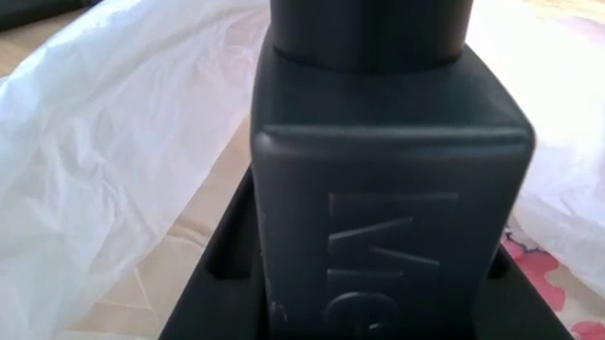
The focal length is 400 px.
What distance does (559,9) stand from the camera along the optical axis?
0.297m

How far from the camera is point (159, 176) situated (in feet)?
0.439

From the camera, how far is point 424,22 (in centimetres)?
5.4

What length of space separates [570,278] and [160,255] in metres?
0.161

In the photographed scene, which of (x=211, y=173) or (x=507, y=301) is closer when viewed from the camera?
(x=507, y=301)

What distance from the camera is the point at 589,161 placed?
16.2 centimetres

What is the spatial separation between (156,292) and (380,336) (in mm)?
89

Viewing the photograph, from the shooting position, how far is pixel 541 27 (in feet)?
0.589

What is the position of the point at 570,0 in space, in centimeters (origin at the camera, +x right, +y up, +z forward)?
(20.0, 12.7, 29.1)

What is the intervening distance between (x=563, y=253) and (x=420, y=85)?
0.478ft

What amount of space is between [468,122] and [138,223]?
0.372 feet

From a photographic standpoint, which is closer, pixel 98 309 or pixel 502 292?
pixel 502 292

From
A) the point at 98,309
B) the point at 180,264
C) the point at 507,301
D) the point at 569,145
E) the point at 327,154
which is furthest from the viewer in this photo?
the point at 569,145

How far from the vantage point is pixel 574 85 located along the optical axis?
0.173 m

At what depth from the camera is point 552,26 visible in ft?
0.591

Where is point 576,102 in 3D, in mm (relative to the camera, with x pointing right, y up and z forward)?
(121, 30, 171)

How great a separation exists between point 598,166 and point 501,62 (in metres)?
0.061

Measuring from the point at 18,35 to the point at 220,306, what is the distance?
375 millimetres

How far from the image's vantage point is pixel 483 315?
0.071 metres

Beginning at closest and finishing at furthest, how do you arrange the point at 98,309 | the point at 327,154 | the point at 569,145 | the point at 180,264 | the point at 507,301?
the point at 327,154 → the point at 507,301 → the point at 98,309 → the point at 180,264 → the point at 569,145

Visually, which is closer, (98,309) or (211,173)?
(98,309)

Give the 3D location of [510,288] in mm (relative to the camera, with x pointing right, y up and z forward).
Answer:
(41, -24, 77)

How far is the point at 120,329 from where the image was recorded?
11.9 cm
